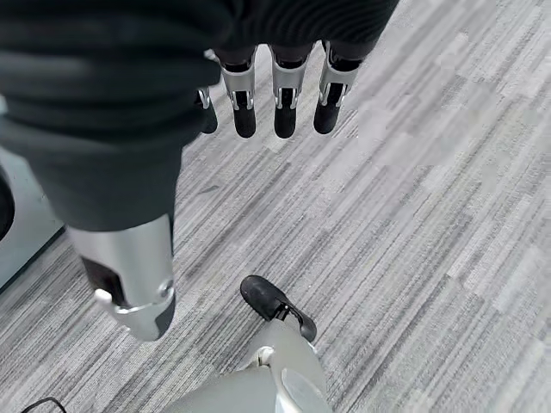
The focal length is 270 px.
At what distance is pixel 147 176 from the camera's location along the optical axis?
0.051 metres

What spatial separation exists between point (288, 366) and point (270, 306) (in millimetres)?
261

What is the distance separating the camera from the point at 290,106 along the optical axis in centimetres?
16.7

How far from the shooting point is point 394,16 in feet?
2.572

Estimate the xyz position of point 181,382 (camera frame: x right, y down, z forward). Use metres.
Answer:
(-0.159, 0.319, 0.533)

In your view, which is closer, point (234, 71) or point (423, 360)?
point (234, 71)

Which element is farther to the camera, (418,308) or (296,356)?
(418,308)

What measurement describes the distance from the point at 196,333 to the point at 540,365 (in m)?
0.656

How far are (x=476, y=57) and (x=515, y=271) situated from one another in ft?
1.792

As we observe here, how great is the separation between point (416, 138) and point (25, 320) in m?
0.974

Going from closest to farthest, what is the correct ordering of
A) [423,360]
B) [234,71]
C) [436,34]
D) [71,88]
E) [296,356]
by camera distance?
[71,88], [234,71], [296,356], [423,360], [436,34]

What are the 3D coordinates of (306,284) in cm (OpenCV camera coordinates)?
(9.1, 13.7, 57.1)

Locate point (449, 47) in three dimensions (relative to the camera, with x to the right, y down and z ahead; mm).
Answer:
(493, -453, 718)

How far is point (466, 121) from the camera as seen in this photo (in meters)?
0.643

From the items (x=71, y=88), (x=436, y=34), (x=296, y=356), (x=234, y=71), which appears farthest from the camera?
(x=436, y=34)

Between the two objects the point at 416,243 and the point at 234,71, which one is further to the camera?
the point at 416,243

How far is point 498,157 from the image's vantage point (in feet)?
2.004

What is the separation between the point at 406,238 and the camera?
58.3 cm

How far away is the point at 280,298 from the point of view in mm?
550

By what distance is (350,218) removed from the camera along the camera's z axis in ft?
1.987

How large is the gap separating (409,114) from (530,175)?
288 mm

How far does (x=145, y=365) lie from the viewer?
54.9 centimetres

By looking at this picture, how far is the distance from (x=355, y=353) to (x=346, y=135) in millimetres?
486
